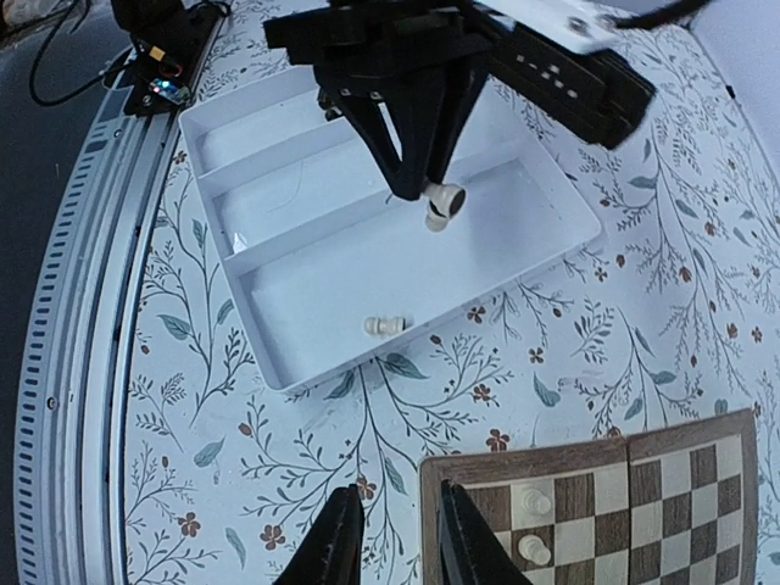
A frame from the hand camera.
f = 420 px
Checking alignment with the white three-compartment tray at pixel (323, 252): does the arm go left or right?
Answer: Left
In this picture, how far from the camera is the white three-compartment tray? Round it.
Answer: 12 inches
